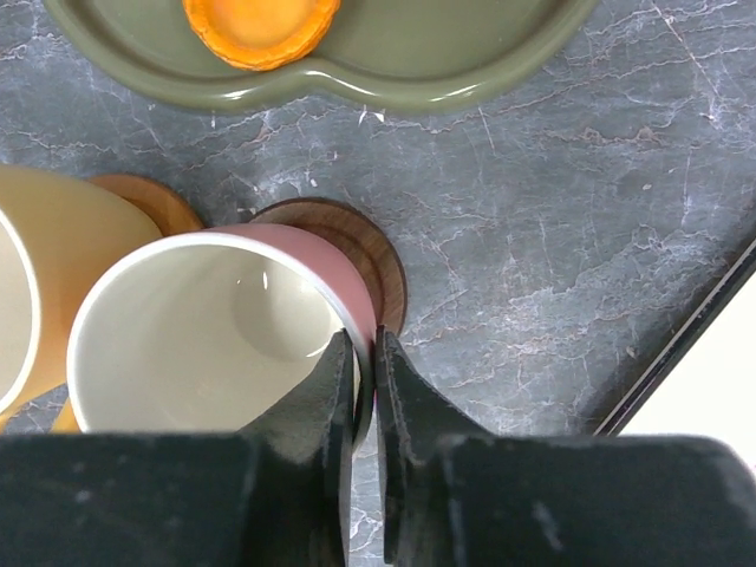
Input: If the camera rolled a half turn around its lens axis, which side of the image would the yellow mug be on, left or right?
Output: right
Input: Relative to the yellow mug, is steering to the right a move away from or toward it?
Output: away from
